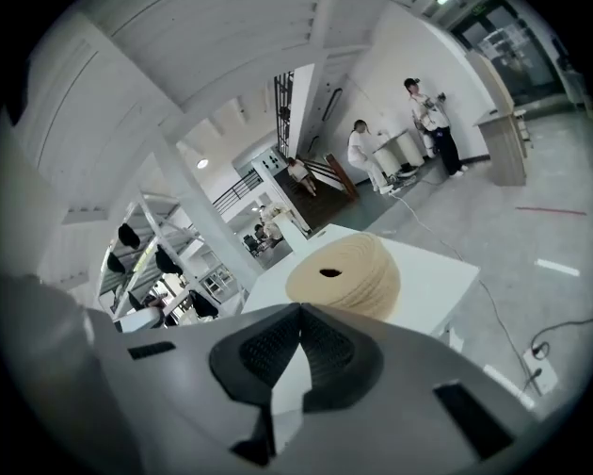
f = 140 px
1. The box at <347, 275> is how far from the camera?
The box at <347, 275> sits about 17.5 centimeters away.
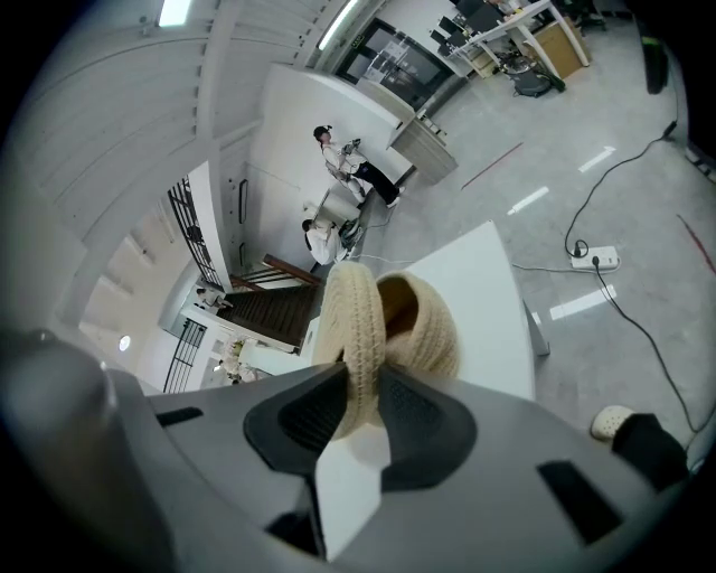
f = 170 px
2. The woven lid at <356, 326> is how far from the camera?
The woven lid at <356, 326> sits about 10.3 centimeters away.
